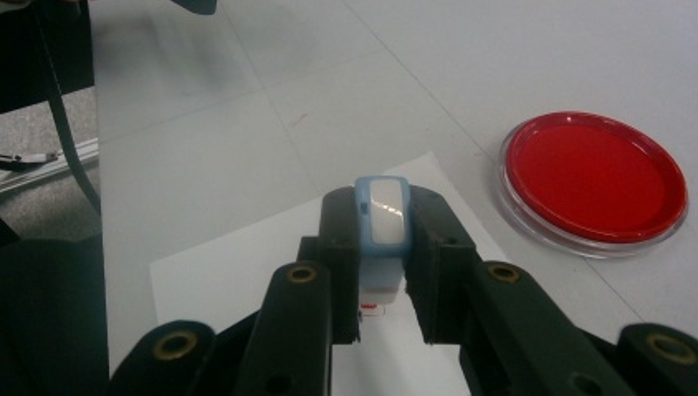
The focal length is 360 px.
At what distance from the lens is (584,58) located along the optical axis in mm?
236

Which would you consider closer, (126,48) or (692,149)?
(692,149)

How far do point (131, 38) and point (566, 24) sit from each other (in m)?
0.33

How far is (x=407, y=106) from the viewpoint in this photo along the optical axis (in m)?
0.22

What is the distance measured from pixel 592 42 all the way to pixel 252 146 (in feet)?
0.79

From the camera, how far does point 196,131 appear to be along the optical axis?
0.22 metres

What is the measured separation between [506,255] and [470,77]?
0.415ft

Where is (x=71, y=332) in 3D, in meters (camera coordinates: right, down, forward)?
(-0.179, 0.087, 0.231)

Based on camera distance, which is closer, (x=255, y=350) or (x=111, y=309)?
(x=255, y=350)

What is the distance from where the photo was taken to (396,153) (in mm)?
200

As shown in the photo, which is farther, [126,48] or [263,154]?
[126,48]

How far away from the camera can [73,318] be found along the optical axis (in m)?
0.24

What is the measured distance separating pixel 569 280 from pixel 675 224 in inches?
1.93

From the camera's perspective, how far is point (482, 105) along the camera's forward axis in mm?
217

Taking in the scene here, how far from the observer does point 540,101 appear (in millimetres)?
216

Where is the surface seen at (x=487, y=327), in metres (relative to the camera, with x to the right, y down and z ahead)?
(0.024, 0.023, 0.063)

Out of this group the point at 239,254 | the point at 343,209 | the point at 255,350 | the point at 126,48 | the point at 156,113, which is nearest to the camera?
the point at 255,350

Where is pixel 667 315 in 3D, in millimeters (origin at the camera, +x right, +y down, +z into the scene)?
(127, 47, 143)

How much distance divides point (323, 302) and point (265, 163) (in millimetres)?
148

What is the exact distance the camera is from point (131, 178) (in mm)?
199

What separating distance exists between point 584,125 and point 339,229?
0.545 ft

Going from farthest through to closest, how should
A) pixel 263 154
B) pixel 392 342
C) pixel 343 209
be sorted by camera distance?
pixel 263 154, pixel 392 342, pixel 343 209

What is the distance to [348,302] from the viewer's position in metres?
0.08
